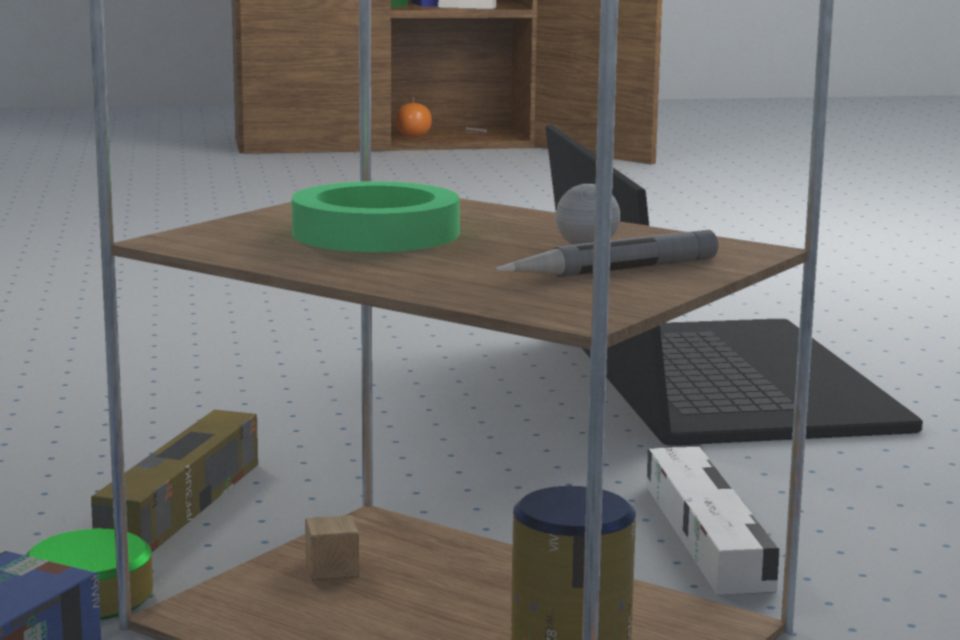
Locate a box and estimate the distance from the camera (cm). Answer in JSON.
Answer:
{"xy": [183, 476], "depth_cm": 127.6}

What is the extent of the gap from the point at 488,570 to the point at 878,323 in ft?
2.714

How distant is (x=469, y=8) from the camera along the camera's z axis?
294.3 centimetres

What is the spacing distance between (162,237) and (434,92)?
81.95 inches

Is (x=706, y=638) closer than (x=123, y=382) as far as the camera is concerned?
Yes

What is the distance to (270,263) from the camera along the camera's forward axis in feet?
3.290

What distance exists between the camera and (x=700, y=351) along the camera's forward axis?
1715mm

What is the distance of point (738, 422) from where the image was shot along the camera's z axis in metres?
1.502

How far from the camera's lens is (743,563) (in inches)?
46.12

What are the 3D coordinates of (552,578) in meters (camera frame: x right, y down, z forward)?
(0.043, 0.152, 0.994)

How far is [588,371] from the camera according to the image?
1688 mm

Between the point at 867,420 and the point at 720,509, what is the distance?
0.323 meters

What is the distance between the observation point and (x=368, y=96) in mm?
1230

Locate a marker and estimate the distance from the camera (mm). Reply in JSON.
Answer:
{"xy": [621, 254], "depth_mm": 987}

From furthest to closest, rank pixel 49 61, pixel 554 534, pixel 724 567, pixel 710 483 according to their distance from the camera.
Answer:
pixel 49 61, pixel 710 483, pixel 724 567, pixel 554 534

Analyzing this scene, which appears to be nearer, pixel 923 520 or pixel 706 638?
pixel 706 638

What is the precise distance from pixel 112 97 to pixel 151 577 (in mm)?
2415

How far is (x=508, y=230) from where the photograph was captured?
1100 millimetres

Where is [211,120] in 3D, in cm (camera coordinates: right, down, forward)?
(-51.8, -38.5, 326.9)
